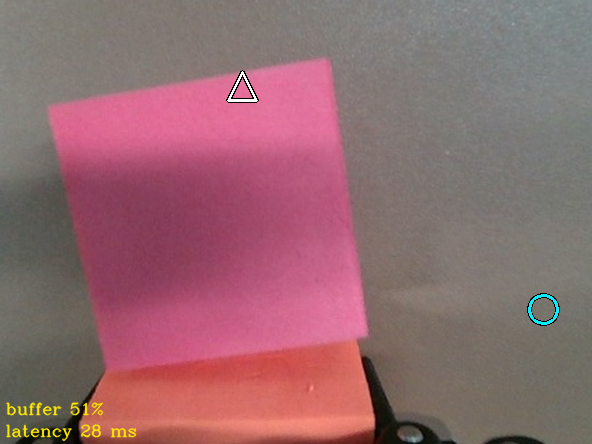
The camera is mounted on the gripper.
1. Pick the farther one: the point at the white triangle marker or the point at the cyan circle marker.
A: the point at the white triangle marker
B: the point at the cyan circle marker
B
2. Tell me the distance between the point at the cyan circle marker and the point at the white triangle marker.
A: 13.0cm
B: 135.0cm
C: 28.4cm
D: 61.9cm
A
